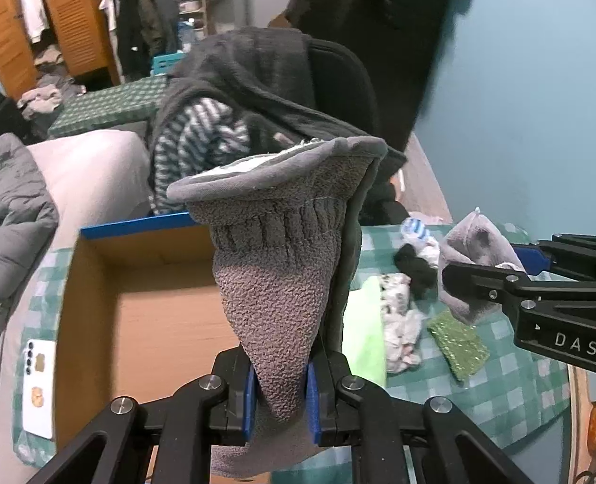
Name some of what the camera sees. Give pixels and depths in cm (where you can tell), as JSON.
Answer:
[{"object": "lime cloth", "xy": [363, 325], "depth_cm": 34.1}, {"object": "sock", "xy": [477, 259], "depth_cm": 14.9}, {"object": "green checked tablecloth", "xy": [512, 387]}, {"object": "green sponge", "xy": [458, 344], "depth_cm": 34.5}, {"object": "wooden wardrobe", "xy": [33, 22]}, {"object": "grey fleece mitten", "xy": [285, 273], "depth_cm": 8.7}]

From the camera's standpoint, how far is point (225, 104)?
478 mm

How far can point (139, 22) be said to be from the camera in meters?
1.340

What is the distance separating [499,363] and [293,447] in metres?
0.403

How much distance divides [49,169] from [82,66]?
54.02 inches

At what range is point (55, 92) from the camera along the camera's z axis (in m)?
1.220

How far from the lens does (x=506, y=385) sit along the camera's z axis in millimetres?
321

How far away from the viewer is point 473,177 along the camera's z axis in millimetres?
731

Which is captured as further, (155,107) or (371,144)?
(155,107)

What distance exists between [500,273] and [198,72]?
1.799ft

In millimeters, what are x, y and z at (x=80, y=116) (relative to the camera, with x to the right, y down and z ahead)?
(-1274, -770, 1257)

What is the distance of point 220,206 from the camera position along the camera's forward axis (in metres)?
0.085

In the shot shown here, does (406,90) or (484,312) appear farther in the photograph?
(406,90)

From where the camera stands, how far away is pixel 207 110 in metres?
0.444

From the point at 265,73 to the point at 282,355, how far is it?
21.55 inches

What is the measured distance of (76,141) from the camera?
0.976 metres

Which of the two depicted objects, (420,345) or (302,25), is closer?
(420,345)

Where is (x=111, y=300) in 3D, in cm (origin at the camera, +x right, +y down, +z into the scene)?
(-27.3, 8.6, 35.9)
